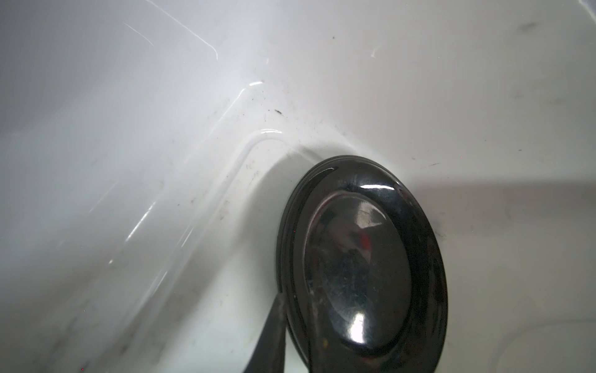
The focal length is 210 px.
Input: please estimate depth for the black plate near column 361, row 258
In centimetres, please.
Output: 15.3 cm
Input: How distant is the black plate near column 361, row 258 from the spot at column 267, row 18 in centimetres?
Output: 16.3 cm
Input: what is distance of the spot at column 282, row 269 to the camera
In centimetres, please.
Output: 12.0 cm
